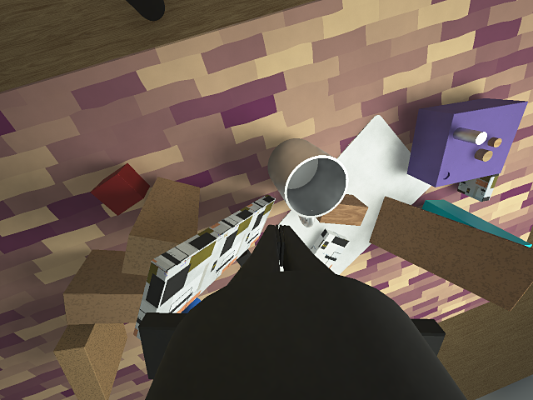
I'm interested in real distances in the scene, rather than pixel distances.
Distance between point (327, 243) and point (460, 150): 25.4 centimeters
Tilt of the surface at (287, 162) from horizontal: 90 deg
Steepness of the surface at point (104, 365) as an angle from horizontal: 90 deg
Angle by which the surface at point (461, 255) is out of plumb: 33 deg
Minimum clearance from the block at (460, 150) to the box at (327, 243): 16.2 centimeters
